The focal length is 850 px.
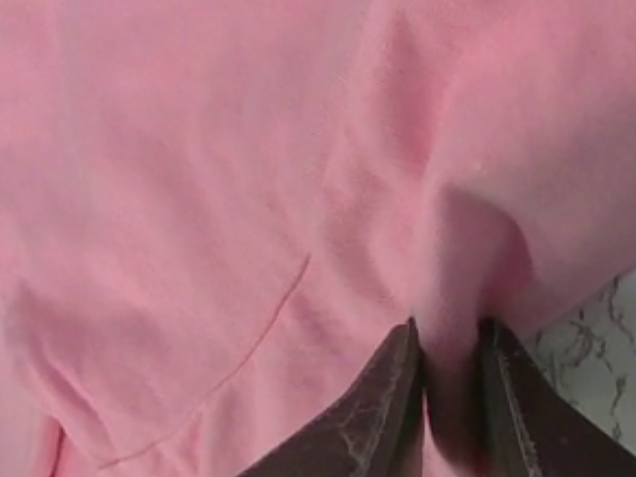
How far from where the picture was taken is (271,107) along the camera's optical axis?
0.626 ft

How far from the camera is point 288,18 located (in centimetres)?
18.4

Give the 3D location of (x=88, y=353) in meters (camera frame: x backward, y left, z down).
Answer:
(-0.253, 0.063, 0.032)

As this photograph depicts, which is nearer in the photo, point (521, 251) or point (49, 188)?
point (521, 251)

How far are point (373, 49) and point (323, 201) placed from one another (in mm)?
35

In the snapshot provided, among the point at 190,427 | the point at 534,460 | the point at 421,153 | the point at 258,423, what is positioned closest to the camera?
the point at 534,460

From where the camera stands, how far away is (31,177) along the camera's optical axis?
0.266 meters

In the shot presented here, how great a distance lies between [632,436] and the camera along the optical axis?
0.442 ft

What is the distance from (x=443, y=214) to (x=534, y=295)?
0.021 metres

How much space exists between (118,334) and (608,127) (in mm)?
159

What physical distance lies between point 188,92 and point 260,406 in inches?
2.99

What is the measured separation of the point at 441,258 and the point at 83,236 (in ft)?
0.438

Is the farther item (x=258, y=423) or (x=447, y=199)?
(x=258, y=423)

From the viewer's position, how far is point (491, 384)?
11.5 cm

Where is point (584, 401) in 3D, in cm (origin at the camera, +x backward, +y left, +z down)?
(-14.1, -4.5, 2.8)

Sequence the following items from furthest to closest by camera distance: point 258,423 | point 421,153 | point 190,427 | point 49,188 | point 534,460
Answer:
1. point 49,188
2. point 190,427
3. point 258,423
4. point 421,153
5. point 534,460

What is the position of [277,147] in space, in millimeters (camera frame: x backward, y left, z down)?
(-191, 8, -20)

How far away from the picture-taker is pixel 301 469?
87 mm

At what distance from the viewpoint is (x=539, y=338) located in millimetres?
146

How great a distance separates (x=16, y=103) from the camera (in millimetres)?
271

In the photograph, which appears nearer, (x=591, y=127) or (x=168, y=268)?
(x=591, y=127)

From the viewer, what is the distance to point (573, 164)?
0.427 ft
